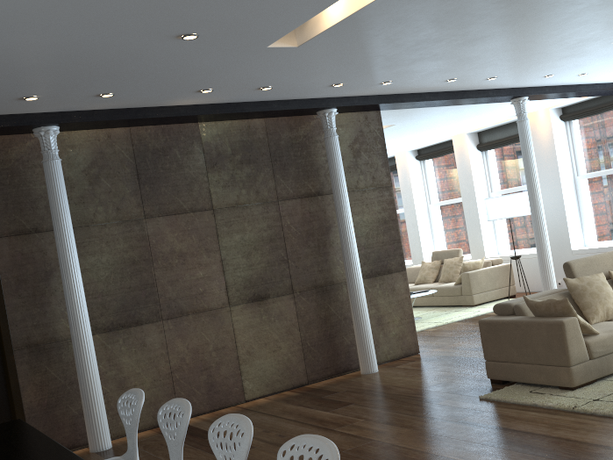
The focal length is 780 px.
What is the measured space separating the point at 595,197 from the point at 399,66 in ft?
21.1

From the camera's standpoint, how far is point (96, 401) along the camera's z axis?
6.94 metres

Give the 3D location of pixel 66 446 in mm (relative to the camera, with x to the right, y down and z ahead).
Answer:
(-2164, 1951, 7080)

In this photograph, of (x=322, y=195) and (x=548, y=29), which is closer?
(x=548, y=29)

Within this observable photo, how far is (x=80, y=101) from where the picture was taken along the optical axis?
663 centimetres

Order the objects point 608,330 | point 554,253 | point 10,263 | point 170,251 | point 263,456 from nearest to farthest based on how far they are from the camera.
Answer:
point 263,456 → point 608,330 → point 10,263 → point 170,251 → point 554,253

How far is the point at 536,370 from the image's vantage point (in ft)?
20.8

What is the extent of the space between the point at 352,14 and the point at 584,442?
10.4ft

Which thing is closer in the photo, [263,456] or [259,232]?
[263,456]

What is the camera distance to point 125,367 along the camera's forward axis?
24.3 feet

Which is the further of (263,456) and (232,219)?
(232,219)

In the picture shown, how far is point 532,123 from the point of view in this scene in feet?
42.2

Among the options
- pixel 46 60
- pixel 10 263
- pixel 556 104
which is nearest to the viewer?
pixel 46 60

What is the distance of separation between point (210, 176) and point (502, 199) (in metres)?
5.71

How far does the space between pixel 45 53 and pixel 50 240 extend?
8.25ft

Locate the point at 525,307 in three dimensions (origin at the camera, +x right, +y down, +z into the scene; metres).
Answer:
(1.92, 0.68, 6.71)

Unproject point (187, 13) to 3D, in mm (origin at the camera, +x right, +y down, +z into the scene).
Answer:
(-710, -1291, 4720)

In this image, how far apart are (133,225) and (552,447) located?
4465mm

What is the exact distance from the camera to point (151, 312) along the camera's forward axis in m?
7.58

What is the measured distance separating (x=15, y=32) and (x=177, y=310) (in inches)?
146

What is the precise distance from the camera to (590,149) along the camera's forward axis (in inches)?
486

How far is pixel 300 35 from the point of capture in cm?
588

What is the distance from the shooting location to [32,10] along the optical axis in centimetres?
426
